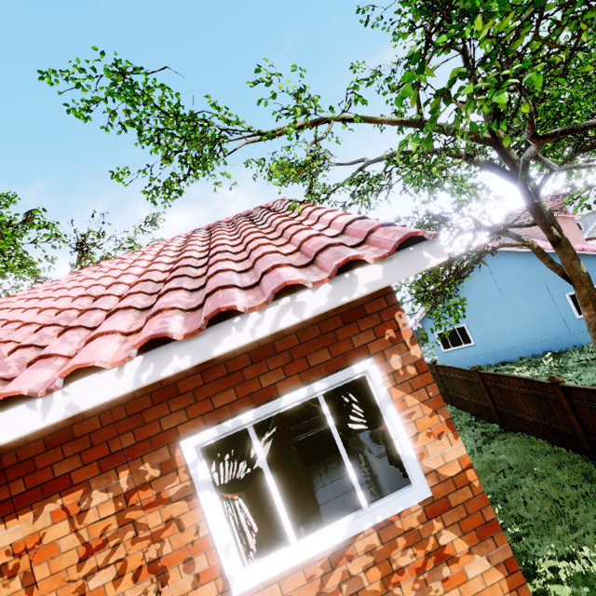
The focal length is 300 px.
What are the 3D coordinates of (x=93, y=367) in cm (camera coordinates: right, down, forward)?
(-178, 60, 260)

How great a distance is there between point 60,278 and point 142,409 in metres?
6.30

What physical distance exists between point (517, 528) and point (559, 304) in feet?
44.0

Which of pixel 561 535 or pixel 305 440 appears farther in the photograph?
pixel 561 535

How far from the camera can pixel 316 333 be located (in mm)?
3018

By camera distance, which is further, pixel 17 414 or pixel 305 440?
pixel 305 440

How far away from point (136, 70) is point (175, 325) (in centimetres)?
708

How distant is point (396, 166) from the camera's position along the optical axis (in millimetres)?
7879

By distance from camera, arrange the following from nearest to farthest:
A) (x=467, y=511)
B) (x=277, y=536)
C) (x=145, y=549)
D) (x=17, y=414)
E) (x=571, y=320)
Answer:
(x=17, y=414), (x=145, y=549), (x=467, y=511), (x=277, y=536), (x=571, y=320)

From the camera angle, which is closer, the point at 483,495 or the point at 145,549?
the point at 145,549

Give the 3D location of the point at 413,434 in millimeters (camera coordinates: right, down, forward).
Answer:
(1144, 1346, 2939)

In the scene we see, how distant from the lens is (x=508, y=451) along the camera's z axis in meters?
9.70

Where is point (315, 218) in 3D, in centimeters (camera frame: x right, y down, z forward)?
(25, -118, 440)

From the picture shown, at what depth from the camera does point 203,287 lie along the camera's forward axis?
128 inches

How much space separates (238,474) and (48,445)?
5.74ft

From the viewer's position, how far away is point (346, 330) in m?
3.04

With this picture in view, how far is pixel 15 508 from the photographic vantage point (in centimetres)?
264

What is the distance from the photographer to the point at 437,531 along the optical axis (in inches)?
111

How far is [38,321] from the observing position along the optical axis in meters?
3.88

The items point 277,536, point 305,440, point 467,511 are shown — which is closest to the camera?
point 467,511

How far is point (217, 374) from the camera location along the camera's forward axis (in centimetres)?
290

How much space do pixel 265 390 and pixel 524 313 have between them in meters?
19.1

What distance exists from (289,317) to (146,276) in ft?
9.04
